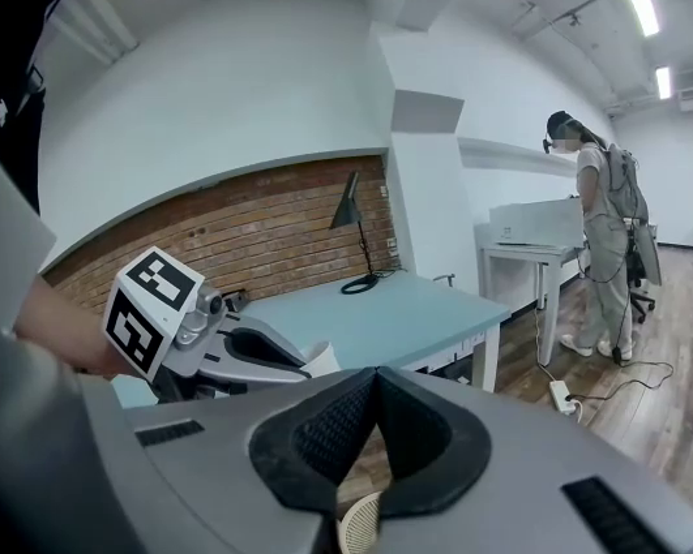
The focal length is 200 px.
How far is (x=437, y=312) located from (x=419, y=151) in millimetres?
873

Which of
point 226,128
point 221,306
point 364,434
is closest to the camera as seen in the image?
point 364,434

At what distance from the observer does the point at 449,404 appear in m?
0.06

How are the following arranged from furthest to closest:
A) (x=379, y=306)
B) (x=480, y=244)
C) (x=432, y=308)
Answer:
1. (x=480, y=244)
2. (x=379, y=306)
3. (x=432, y=308)

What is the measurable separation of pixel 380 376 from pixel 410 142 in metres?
1.13

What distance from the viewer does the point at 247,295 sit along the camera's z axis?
3.539 ft

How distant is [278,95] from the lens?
79.5 centimetres

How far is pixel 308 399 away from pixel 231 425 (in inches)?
1.15

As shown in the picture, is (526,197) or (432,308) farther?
(526,197)

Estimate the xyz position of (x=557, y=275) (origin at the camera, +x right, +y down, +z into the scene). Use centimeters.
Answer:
(110.6, 0.4, 69.3)

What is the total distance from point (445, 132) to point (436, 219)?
1.773 feet

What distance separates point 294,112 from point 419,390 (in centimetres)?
120.2

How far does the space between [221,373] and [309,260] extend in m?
0.98

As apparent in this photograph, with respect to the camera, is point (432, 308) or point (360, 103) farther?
point (360, 103)

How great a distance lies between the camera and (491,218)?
3.613 feet

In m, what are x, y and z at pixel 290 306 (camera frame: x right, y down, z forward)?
(-0.241, 0.128, 0.841)

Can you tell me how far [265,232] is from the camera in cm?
104.7

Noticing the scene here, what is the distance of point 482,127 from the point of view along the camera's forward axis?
0.94 metres

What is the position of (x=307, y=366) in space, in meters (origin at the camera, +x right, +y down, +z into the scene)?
(-0.042, 0.094, 0.199)

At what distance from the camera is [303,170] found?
39.92 inches

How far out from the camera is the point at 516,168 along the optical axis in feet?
3.91

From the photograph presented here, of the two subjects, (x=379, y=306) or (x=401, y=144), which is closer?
(x=379, y=306)

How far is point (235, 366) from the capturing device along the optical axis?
0.16 meters
